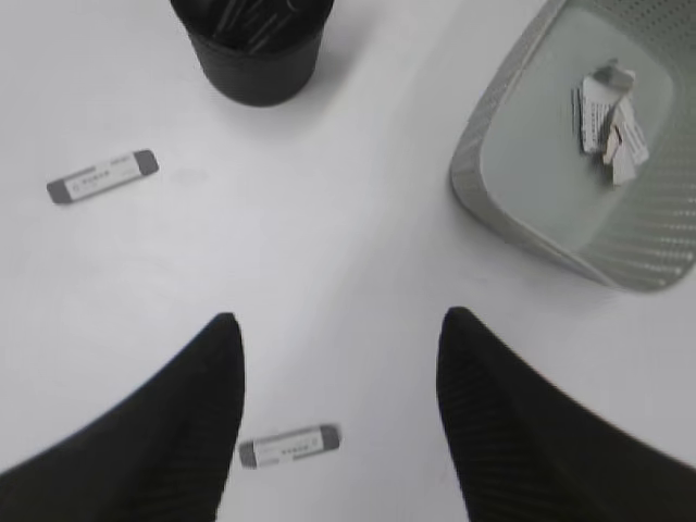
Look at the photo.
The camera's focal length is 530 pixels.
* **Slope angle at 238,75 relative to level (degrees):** 89°
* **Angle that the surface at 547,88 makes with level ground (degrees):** 1°
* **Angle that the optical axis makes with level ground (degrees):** 82°
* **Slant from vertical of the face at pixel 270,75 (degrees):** 0°
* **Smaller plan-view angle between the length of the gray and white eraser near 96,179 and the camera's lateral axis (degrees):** 22°
